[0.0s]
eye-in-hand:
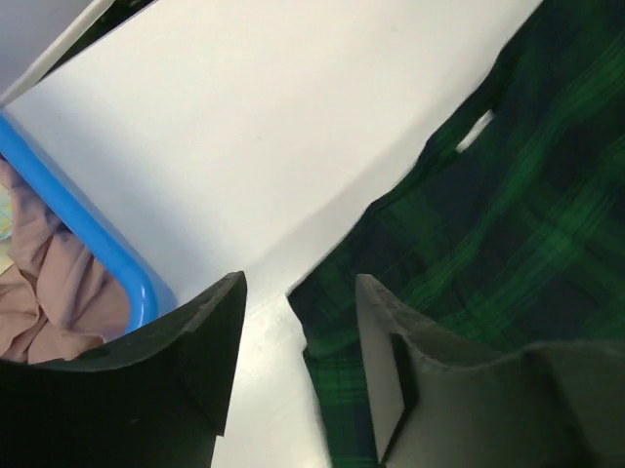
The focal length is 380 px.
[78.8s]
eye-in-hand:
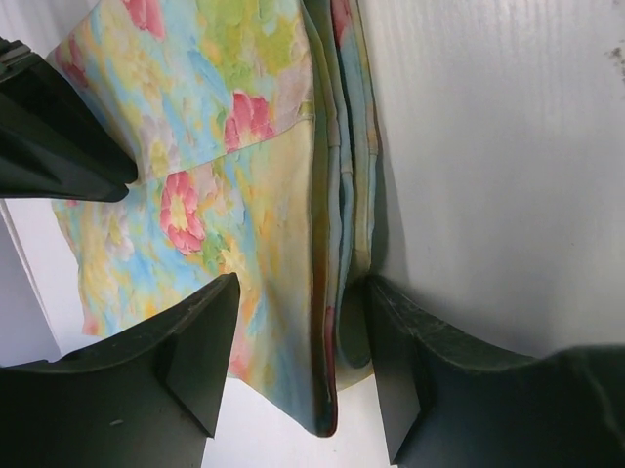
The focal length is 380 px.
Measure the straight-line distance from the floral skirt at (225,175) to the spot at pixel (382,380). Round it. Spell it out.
Eleven centimetres
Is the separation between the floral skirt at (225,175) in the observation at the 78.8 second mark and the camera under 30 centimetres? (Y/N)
Y
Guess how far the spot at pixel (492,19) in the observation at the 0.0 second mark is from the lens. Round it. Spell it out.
Forty centimetres
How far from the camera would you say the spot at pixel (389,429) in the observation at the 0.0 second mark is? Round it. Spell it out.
Eight centimetres
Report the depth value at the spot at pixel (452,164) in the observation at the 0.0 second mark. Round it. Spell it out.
Thirty-eight centimetres
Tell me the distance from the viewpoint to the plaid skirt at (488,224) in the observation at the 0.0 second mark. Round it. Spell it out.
Thirty-five centimetres
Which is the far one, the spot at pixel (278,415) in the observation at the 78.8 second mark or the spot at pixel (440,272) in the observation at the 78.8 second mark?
The spot at pixel (278,415) in the observation at the 78.8 second mark
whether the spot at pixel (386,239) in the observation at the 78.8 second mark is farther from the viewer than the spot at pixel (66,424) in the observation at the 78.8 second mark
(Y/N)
Y
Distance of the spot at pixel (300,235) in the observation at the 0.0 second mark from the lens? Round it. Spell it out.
Thirty-eight centimetres
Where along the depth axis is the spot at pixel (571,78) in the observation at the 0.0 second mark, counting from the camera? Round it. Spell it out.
Thirty-five centimetres
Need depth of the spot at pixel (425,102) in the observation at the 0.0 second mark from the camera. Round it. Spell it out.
Thirty-nine centimetres
